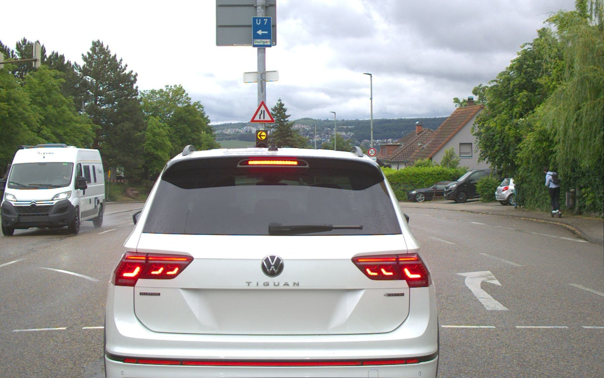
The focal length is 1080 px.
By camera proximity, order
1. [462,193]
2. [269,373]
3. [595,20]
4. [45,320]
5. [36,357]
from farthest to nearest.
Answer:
[462,193] > [595,20] > [45,320] > [36,357] > [269,373]

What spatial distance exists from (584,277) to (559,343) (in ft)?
22.6

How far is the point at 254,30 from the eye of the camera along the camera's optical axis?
35.6m

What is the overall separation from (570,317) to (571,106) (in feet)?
73.1

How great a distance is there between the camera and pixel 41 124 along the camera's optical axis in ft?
215

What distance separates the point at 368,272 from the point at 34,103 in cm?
6309

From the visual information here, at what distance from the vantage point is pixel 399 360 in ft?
17.3

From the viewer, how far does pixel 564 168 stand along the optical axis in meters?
42.4

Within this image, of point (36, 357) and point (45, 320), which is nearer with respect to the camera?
point (36, 357)

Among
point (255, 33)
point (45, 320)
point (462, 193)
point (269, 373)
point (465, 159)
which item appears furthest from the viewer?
point (465, 159)

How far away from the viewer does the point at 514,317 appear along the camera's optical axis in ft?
38.5

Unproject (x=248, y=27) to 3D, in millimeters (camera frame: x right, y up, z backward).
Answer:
(-1678, 5164, -35502)

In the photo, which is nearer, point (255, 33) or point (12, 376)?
point (12, 376)

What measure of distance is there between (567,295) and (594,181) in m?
26.3

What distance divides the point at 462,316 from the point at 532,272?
5.58 meters

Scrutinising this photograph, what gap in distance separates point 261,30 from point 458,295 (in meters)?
22.4

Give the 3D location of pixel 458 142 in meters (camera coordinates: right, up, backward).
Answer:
(11.73, 3.12, -79.81)

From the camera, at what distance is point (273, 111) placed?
3538 cm

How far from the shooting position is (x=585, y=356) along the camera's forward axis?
9.26 meters

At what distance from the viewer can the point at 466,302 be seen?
42.8ft

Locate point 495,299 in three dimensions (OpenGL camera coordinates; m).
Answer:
(2.41, -1.39, -13.23)

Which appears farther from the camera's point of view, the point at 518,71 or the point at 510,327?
the point at 518,71

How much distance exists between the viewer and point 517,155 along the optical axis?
157 feet
